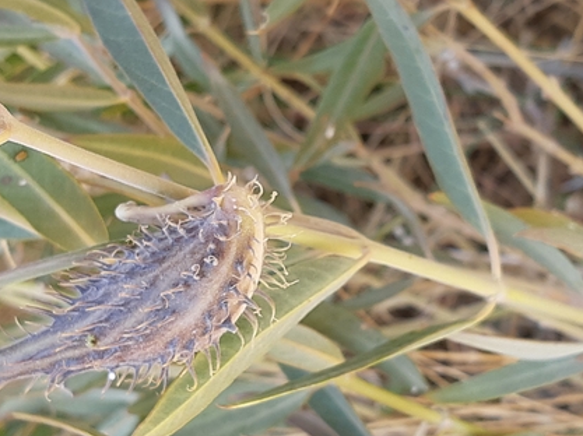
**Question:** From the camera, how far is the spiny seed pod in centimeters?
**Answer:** About 15.9 centimeters

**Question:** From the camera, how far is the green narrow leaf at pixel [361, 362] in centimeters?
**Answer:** About 18.8 centimeters

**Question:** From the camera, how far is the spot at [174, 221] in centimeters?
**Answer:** About 16.6 centimeters

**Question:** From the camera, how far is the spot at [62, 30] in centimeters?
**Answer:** About 21.8 centimeters

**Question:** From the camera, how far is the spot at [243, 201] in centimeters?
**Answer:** About 16.0 centimeters

